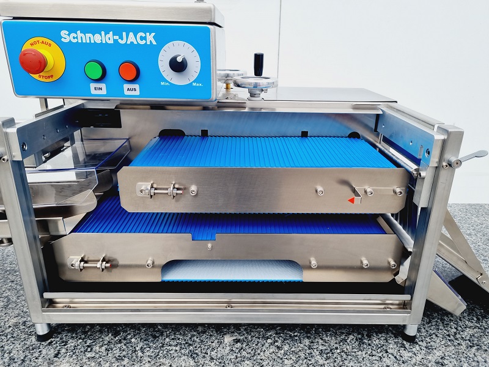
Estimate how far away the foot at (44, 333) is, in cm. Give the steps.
Edge pixels: (43, 323), (43, 341)
Real size ≈ 3.1 cm
Size in the image = 341 − 323 = 18 px
Focal length ≈ 370 px
Distance from the camera = focal length × real size / size in the image = 370 × 3.1 / 18 = 63.7 cm
